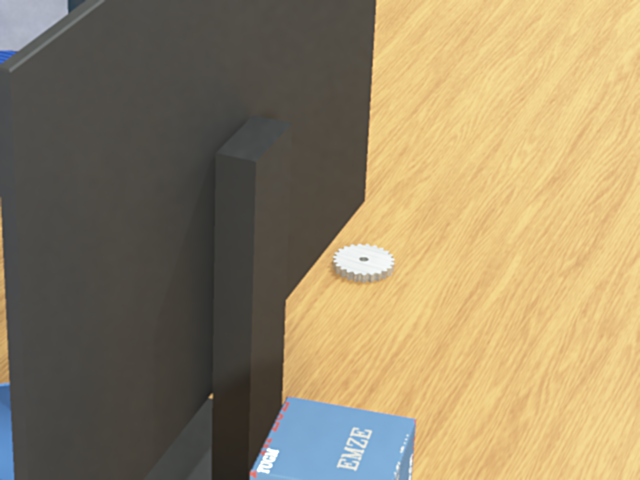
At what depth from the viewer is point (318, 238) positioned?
1315 mm

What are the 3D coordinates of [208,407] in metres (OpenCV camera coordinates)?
(-0.078, 0.118, 1.343)

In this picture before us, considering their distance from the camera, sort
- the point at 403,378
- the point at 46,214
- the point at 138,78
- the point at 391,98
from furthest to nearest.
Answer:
1. the point at 391,98
2. the point at 403,378
3. the point at 138,78
4. the point at 46,214

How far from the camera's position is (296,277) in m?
1.287

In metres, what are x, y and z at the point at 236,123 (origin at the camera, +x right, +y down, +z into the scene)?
(-0.049, -0.068, 1.117)

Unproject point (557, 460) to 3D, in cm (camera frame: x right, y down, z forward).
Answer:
(16.4, 15.2, 132.1)

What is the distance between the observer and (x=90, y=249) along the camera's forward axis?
960 mm

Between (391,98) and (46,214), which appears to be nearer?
(46,214)

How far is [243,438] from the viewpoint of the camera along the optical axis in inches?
46.46

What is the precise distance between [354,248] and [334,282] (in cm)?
4.6

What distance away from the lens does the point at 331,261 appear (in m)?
1.548

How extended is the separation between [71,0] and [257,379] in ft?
5.310

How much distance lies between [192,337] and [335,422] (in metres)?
0.134

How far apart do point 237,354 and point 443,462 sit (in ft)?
0.744

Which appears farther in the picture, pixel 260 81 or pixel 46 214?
pixel 260 81

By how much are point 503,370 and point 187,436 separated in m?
0.253

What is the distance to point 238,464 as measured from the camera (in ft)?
3.907

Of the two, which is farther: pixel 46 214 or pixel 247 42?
pixel 247 42

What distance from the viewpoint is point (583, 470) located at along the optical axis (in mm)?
1312

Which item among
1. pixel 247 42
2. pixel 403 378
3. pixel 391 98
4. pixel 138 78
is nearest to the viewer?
pixel 138 78

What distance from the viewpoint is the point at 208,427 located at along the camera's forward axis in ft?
4.337

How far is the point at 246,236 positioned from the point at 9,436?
29.9cm

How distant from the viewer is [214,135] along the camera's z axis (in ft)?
3.569
